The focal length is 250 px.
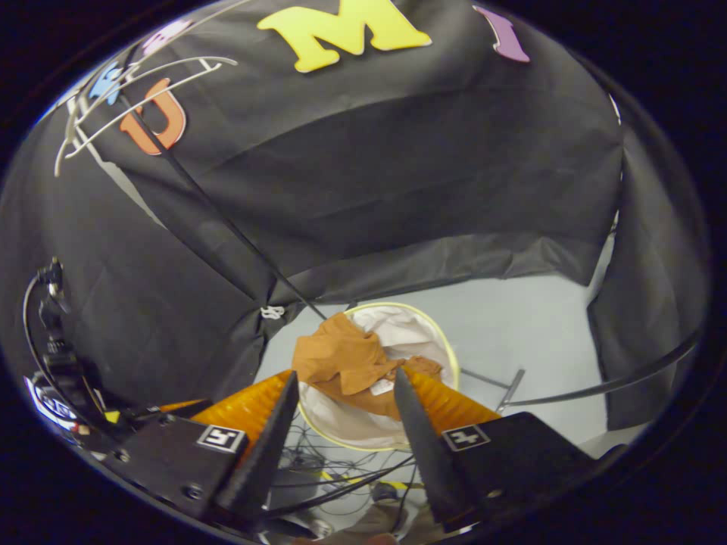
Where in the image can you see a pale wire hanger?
(132,98)

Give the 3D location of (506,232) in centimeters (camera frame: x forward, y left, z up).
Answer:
(86.1, -58.8, 19.0)

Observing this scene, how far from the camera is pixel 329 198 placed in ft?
2.176

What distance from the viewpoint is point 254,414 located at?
83 millimetres

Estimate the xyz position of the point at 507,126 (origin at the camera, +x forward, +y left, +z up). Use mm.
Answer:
(462, -409, 460)

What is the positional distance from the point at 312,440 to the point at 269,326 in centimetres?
58.5

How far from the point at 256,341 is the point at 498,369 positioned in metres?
0.953

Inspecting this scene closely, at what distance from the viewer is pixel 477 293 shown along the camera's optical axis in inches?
33.48

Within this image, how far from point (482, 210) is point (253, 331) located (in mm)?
1060

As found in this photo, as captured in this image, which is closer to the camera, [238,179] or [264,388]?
[264,388]

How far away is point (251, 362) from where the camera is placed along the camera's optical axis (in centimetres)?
89.7

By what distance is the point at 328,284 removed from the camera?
1041 mm

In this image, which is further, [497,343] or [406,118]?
[497,343]

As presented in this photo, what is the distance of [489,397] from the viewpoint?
0.565 metres

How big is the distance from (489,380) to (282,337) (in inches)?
33.02

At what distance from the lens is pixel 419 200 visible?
28.67 inches

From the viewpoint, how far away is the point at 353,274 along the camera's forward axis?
1.042m

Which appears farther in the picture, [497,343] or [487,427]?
[497,343]
